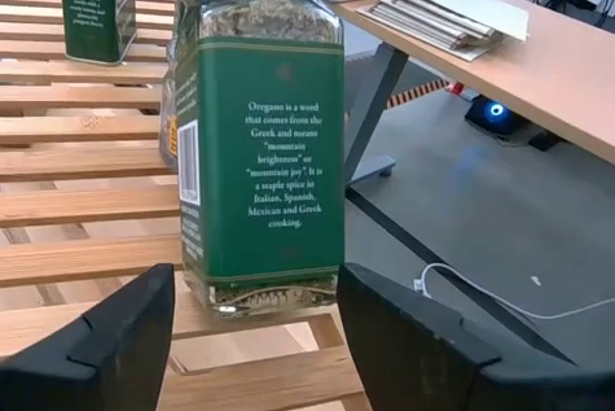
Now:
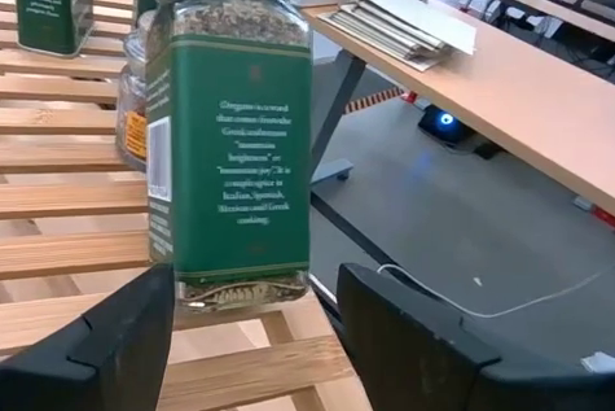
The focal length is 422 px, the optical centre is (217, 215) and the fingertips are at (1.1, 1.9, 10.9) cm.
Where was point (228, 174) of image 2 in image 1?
[258, 176]
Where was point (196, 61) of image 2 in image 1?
[222, 63]
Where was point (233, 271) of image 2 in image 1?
[265, 275]
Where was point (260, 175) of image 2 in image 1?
[291, 177]
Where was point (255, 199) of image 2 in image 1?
[286, 201]
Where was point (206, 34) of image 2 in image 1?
[232, 35]
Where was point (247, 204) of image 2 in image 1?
[278, 206]
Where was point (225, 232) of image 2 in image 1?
[256, 236]
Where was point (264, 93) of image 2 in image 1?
[294, 93]
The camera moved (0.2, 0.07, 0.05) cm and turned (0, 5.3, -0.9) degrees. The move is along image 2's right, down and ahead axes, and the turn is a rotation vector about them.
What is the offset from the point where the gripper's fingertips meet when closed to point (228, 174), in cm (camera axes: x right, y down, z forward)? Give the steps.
Match in image 1: (258, 176)
Lens distortion: small
Corrected for the turn = (258, 176) rotated by (0, -5.3, 0.9) degrees = (219, 177)
Disparity in x = 219 - 228 = -9 px, too small to triangulate
Depth by eye ≈ 11.3 cm
Right of the camera = (x - centre x) × depth / focal length = (228 - 217) × 11.3 / 422 = 0.3 cm
Down from the camera = (y - centre y) × depth / focal length = (174 - 215) × 11.3 / 422 = -1.1 cm
From the fingertips = (right, down, depth) - fingertips = (0.3, -1.1, 11.3) - (1.1, 1.9, 10.9) = (-0.8, -3.0, 0.4) cm
Between the fingers? no
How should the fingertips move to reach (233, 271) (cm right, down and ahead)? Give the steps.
Match in image 1: (265, 275)
Lens distortion: small
Corrected for the turn = (265, 275) rotated by (0, -5.3, 0.9) degrees = (225, 275)
Disparity in x = 225 - 233 = -8 px, too small to triangulate
Depth by eye ≈ 11.7 cm
Right of the camera = (x - centre x) × depth / focal length = (233 - 217) × 11.7 / 422 = 0.4 cm
Down from the camera = (y - centre y) × depth / focal length = (271 - 215) × 11.7 / 422 = 1.6 cm
From the fingertips = (right, down, depth) - fingertips = (0.4, 1.6, 11.7) - (1.1, 1.9, 10.9) = (-0.7, -0.3, 0.8) cm
Between the fingers? maybe
